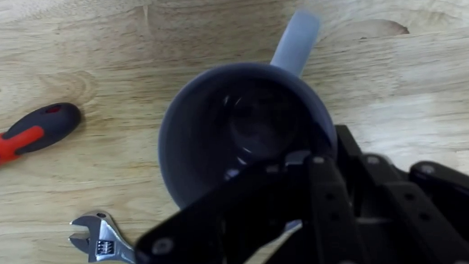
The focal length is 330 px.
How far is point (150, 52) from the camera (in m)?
0.29
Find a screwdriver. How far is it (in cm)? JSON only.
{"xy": [44, 127], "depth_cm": 27.3}
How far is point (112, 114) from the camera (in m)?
0.30
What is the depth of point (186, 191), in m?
0.17
